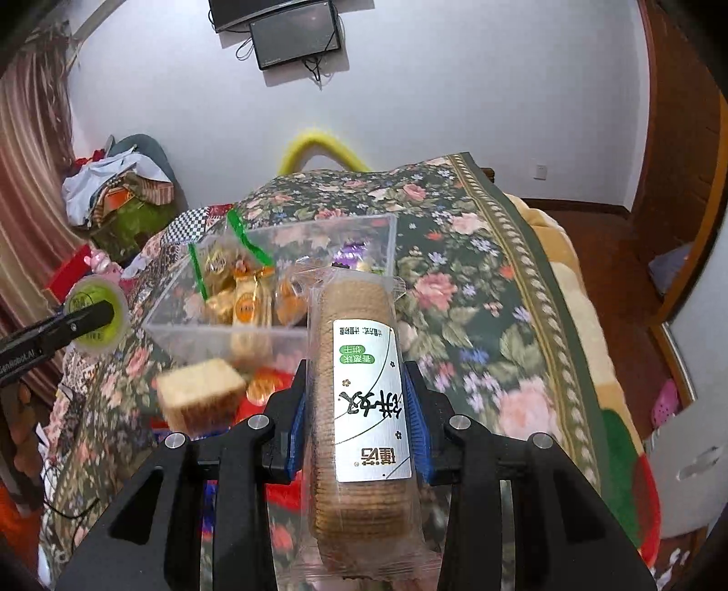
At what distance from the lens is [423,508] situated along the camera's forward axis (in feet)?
0.487

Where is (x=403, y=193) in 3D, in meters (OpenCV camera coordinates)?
(0.087, -0.199, 0.486)

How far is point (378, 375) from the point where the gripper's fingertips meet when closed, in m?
0.035

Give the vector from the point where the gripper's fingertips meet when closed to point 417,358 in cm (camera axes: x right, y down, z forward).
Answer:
(5.2, 1.3, 11.0)

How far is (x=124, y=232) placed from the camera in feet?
3.686

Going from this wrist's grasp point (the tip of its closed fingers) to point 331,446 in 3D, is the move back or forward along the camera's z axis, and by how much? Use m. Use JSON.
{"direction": "back", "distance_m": 0.047}

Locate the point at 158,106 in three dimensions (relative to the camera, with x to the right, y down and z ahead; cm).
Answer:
(-113.7, -113.2, 101.4)

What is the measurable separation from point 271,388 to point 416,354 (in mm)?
126

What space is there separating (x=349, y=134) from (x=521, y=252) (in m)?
1.247

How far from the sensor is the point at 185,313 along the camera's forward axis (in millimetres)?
297

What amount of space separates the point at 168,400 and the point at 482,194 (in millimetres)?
513

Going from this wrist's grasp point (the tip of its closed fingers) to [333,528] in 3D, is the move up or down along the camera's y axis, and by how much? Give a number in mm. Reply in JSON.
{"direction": "down", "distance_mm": 34}

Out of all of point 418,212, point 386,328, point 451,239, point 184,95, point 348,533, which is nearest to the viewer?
point 348,533

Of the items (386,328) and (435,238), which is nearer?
(386,328)

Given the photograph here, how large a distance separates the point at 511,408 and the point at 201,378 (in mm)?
252

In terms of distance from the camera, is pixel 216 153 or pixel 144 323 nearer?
pixel 144 323

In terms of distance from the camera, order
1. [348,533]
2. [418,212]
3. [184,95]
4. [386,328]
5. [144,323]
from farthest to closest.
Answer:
[184,95] → [418,212] → [144,323] → [386,328] → [348,533]

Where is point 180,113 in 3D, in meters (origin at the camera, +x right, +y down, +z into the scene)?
(-0.979, -1.056, 1.080)

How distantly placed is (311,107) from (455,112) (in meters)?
0.711

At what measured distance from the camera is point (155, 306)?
25.3 cm

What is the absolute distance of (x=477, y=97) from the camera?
1021 millimetres

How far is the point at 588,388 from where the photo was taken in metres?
0.180

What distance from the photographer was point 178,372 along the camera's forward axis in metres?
0.210

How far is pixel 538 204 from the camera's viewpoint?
1400 millimetres

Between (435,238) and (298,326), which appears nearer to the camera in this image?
(298,326)

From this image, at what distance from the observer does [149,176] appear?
3.676 feet

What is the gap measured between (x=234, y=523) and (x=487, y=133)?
1.616 m
